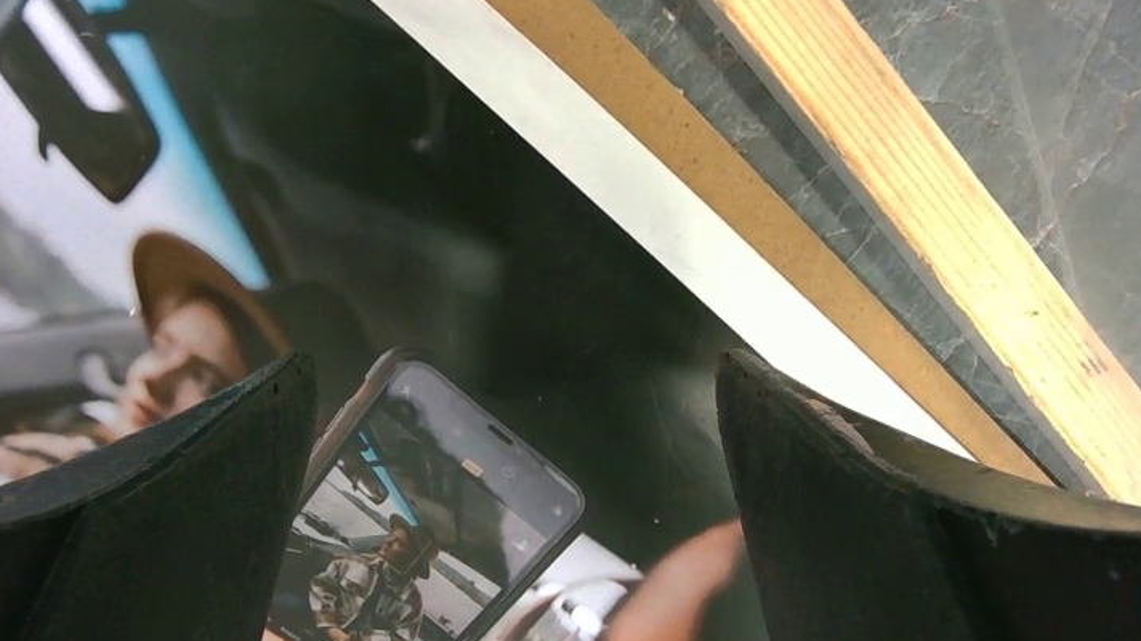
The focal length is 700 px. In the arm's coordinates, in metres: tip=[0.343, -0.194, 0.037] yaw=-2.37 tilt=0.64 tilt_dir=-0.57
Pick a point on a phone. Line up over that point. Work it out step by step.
Phone: at (438, 518)
Going straight down, the gripper lands at: (528, 334)
Gap right in the image: about -0.026 m
Gap up in the image: about -0.056 m
Image right, in the arm's axes = (cos(yaw), sin(yaw)) = (cos(-2.37), sin(-2.37)) = (-0.717, -0.697)
Image up, in the arm's axes = (-sin(yaw), cos(yaw)) = (0.697, -0.717)
Move = gap right * image right + gap up * image up = -0.026 * (-0.717, -0.697) + (-0.056) * (0.697, -0.717) = (-0.020, 0.058) m
Target = tip + move = (0.343, -0.194) + (-0.020, 0.058) = (0.323, -0.136) m
Distance to move = sqrt((-0.020)^2 + 0.058^2) = 0.061 m
Lined up already (within 0.02 m)? 0.061 >= 0.02, so no
